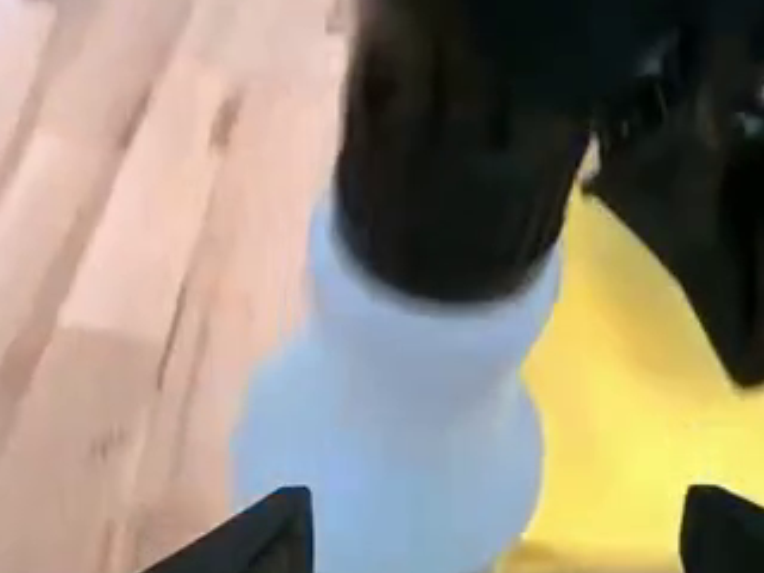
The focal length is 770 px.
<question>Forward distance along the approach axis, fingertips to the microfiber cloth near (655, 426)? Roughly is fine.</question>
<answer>8 inches</answer>
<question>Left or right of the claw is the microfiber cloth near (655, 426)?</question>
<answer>right</answer>
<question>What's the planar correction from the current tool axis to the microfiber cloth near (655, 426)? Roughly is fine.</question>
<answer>3 inches to the right / 3 inches down</answer>
